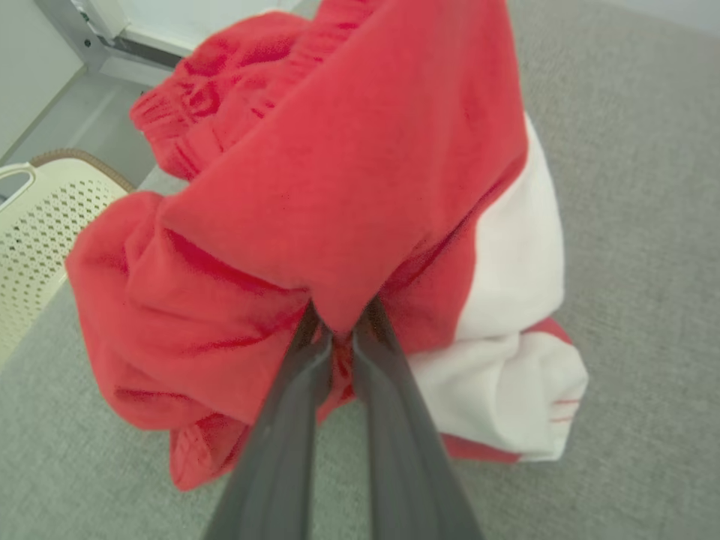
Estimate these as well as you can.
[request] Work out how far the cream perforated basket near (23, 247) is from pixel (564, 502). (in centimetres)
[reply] 63.9 centimeters
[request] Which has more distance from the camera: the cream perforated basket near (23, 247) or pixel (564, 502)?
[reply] the cream perforated basket near (23, 247)
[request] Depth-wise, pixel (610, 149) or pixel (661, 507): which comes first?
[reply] pixel (661, 507)
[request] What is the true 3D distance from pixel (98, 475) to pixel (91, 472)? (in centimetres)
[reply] 0.3 centimeters
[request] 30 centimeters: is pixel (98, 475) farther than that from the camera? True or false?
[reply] false
